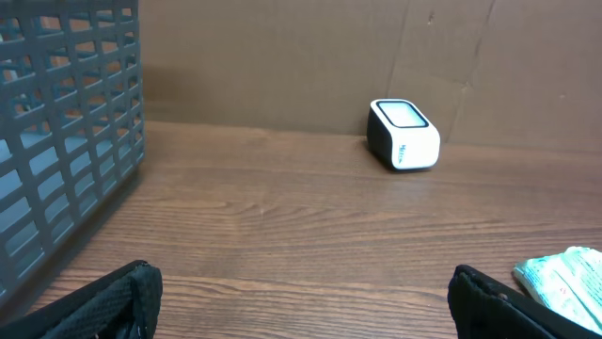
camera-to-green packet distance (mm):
289
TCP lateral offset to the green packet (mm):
247 right
